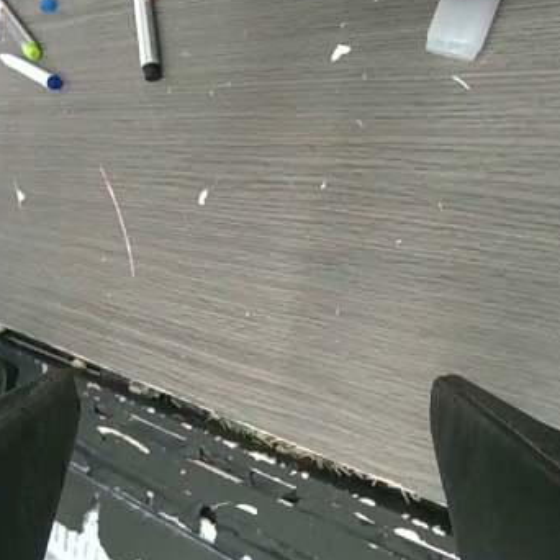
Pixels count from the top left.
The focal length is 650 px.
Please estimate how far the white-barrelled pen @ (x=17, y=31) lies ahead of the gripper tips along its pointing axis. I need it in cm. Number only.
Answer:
37.4
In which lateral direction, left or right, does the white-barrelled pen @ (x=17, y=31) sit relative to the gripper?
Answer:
left
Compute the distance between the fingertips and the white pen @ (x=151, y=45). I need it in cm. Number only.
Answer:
29.2
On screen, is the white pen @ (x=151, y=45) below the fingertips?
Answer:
no
